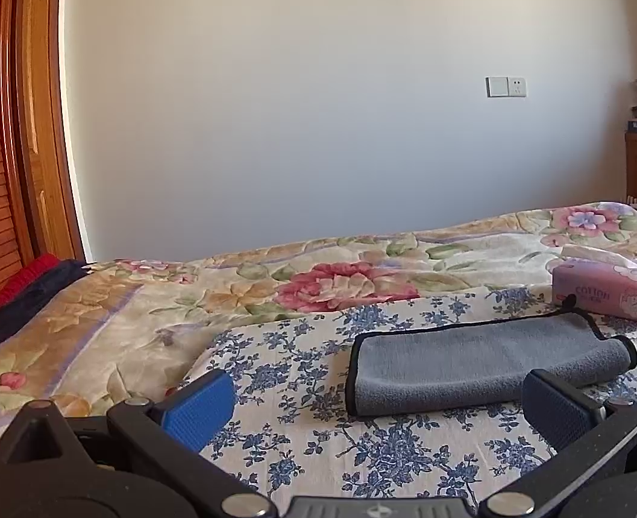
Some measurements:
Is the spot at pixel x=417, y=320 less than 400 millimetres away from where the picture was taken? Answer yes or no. No
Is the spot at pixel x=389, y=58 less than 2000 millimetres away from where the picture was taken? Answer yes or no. Yes
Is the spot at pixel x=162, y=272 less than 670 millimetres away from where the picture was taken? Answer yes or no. No
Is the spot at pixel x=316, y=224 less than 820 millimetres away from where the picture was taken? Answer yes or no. No
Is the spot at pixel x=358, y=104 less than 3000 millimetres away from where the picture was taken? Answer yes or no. Yes
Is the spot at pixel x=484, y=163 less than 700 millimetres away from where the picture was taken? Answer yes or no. No
